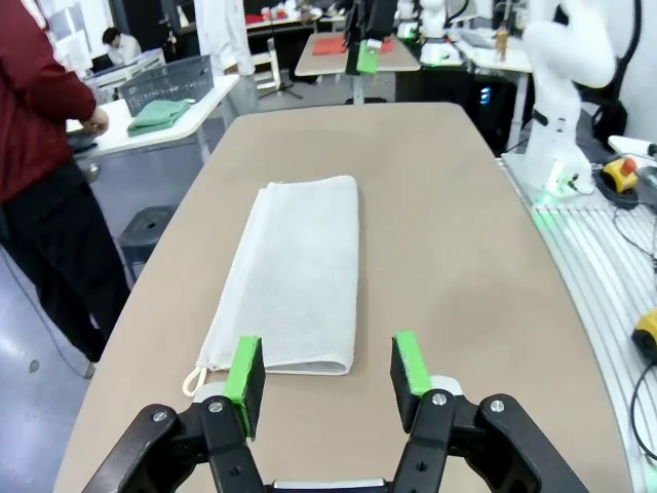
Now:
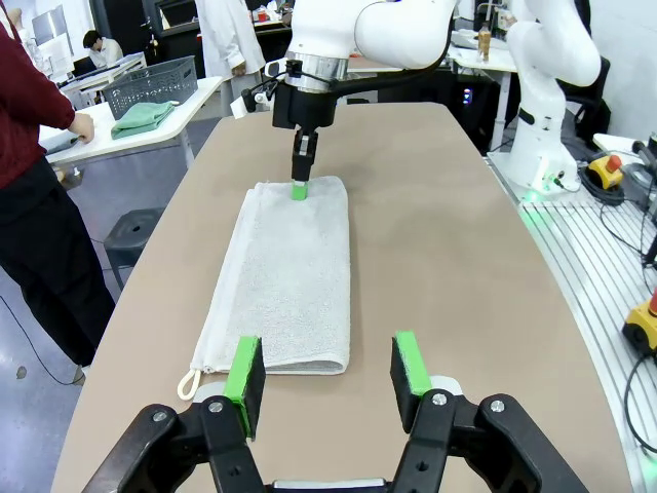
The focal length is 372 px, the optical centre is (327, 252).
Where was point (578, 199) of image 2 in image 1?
[592, 202]
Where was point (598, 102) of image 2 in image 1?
[615, 103]
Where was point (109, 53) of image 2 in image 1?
[127, 50]
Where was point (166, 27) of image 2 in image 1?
[185, 24]
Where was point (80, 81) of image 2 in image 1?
[98, 78]
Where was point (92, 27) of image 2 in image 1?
[111, 23]
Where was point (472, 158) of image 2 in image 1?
[486, 159]
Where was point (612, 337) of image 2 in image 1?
[621, 343]
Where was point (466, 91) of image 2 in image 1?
[483, 92]
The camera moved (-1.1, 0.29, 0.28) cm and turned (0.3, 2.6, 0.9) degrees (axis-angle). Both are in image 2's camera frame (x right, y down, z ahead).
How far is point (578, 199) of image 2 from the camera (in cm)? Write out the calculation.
Same point in image 1: (592, 202)
Lens distortion: too large to triangulate
Estimated depth ≈ 77.6 cm
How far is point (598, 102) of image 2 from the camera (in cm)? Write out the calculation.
Same point in image 1: (615, 103)
Lens distortion: too large to triangulate
Estimated depth ≈ 204.5 cm
